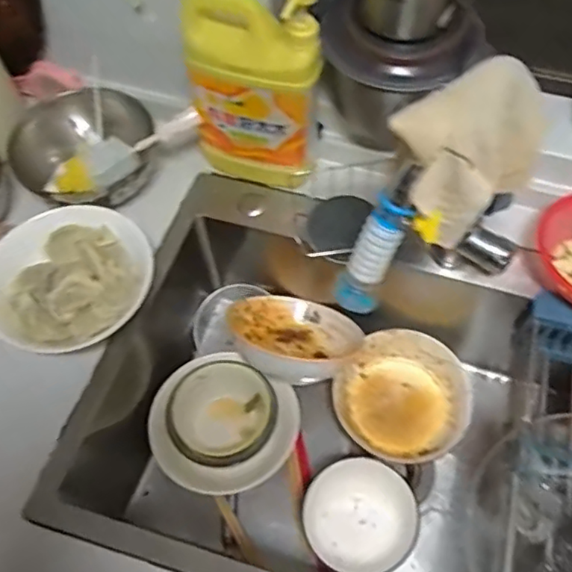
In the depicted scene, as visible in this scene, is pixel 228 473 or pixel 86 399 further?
pixel 228 473

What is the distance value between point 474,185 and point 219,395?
16.69 inches

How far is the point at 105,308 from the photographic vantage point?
2.035ft

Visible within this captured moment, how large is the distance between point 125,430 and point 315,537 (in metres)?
0.260

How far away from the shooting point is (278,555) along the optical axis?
69.5cm

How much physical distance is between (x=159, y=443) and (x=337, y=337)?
0.266 metres

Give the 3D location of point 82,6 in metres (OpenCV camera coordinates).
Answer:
(-0.241, -0.331, 0.706)

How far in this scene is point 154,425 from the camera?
0.690 metres

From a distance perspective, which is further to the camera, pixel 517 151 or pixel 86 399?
pixel 86 399

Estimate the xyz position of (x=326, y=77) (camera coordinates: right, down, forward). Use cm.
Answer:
(4.6, -23.4, 66.3)

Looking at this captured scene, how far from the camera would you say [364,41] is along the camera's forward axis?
2.048 ft

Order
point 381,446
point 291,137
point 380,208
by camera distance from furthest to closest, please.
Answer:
point 381,446, point 291,137, point 380,208

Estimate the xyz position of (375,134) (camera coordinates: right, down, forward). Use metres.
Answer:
(0.108, -0.181, 0.704)

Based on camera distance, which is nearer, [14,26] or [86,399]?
[86,399]

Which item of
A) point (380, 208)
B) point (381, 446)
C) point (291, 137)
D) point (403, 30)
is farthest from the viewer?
point (381, 446)

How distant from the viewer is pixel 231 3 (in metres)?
0.575

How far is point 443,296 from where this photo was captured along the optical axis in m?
0.795

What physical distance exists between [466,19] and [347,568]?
0.597 metres

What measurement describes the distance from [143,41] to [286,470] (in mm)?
590

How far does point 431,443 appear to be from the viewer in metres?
0.754

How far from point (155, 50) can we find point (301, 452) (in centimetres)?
57.6

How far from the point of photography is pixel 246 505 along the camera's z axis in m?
0.725

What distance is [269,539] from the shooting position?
70.0 cm
